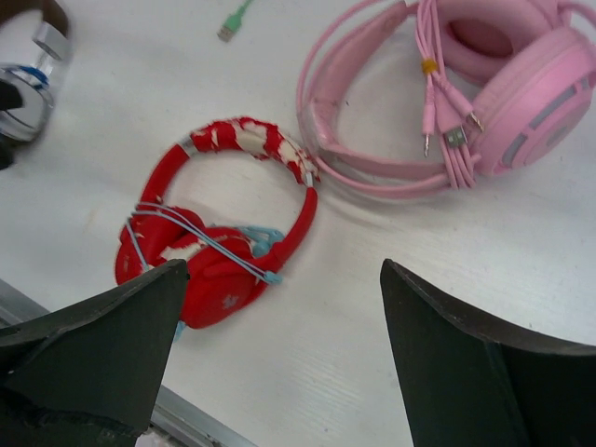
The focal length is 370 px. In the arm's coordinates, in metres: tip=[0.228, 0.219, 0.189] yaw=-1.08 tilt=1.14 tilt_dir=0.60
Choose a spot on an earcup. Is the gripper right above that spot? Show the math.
Earcup: at (535, 101)
Where the gripper would land: (338, 295)
Error right in the picture ≈ 0.134 m
Error up in the picture ≈ 0.107 m
Picture right, in the arm's axes = (cos(yaw), sin(yaw)) = (cos(-1.08), sin(-1.08)) = (0.471, -0.882)
Picture up, in the arm's axes = (-sin(yaw), cos(yaw)) = (0.882, 0.471)
Move = error right × picture right + error up × picture up = 0.134 × (0.471, -0.882) + 0.107 × (0.882, 0.471) = (0.157, -0.068) m
Target = tip + move = (0.228, 0.219) + (0.157, -0.068) = (0.385, 0.151) m
Distance to move = √(0.157² + (-0.068)²) = 0.171 m
Lined up (within 0.02 m)? 0.171 ≥ 0.02, so no
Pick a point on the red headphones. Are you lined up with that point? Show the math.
Red headphones: at (233, 272)
Where the gripper would land: (338, 295)
Error right in the picture ≈ -0.071 m
Error up in the picture ≈ 0.013 m
Picture right, in the arm's axes = (cos(yaw), sin(yaw)) = (cos(-1.08), sin(-1.08)) = (0.471, -0.882)
Picture up, in the arm's axes = (-sin(yaw), cos(yaw)) = (0.882, 0.471)
Move = error right × picture right + error up × picture up = -0.071 × (0.471, -0.882) + 0.013 × (0.882, 0.471) = (-0.022, 0.069) m
Target = tip + move = (0.228, 0.219) + (-0.022, 0.069) = (0.206, 0.288) m
Distance to move = √((-0.022)² + 0.069²) = 0.072 m
Lined up (within 0.02 m)? 0.072 ≥ 0.02, so no
